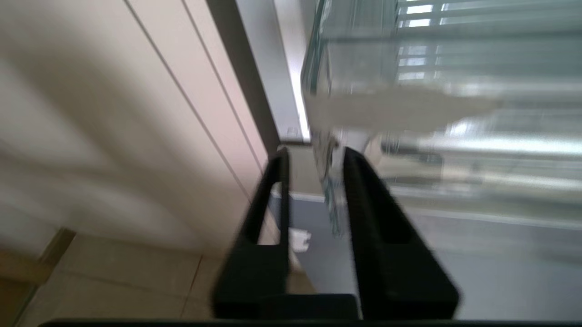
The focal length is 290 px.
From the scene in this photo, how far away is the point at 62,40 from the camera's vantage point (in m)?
0.29

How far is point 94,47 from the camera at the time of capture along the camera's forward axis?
28.9 cm

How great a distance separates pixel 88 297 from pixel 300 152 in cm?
115.9

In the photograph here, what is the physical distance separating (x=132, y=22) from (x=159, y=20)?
27mm

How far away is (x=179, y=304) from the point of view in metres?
1.00

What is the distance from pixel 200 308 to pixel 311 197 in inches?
34.32

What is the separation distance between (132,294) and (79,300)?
0.656 feet

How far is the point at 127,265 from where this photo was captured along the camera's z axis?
3.614ft

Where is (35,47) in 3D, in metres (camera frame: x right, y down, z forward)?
(-0.263, -0.116, 0.307)

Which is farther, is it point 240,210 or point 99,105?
point 240,210

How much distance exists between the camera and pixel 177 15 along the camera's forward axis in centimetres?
24.3

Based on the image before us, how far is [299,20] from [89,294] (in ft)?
4.17

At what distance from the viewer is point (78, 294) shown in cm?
107.5

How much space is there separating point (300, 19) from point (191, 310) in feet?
3.39

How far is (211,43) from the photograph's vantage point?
0.863 ft

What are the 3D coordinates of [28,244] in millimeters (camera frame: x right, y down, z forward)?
(-953, 305, 1077)

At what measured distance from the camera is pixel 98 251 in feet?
3.76

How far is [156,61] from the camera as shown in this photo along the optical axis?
0.944ft

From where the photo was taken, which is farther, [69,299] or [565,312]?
[69,299]

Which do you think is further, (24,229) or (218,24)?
(24,229)

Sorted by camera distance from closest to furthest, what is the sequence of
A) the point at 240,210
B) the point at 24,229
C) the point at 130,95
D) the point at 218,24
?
1. the point at 218,24
2. the point at 130,95
3. the point at 240,210
4. the point at 24,229

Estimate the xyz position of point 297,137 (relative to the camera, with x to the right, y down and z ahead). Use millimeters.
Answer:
(6, -25, 318)

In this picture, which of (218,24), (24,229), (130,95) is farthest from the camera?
(24,229)
